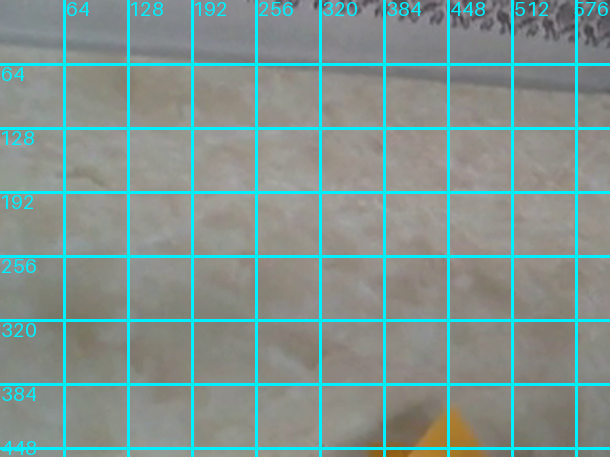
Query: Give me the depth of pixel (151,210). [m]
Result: Around 0.503 meters.
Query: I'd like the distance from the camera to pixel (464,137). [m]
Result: Around 0.685 meters.
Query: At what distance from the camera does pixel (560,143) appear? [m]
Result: Around 0.743 meters.
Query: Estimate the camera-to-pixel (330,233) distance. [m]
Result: Around 0.546 meters.
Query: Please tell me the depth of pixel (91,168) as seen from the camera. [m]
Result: Around 0.507 meters.
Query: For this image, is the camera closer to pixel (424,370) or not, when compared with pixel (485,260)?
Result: Yes.
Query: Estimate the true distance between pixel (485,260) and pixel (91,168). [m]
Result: Around 0.276 meters.
